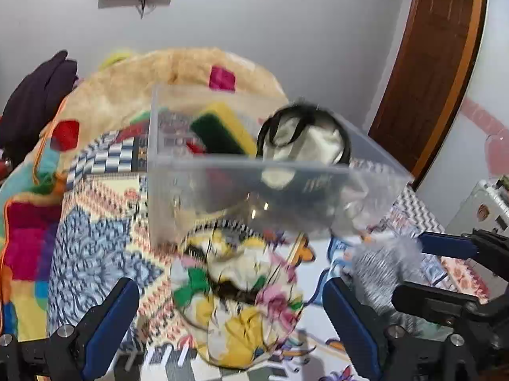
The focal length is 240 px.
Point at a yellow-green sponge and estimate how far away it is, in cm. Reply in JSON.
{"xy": [216, 125], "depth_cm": 19.6}
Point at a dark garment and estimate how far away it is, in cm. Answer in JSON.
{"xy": [40, 83], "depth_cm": 49.7}
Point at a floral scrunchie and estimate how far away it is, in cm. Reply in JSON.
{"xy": [236, 293], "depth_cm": 14.9}
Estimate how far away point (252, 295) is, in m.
0.148
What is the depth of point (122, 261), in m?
0.159
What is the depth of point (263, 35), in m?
1.272
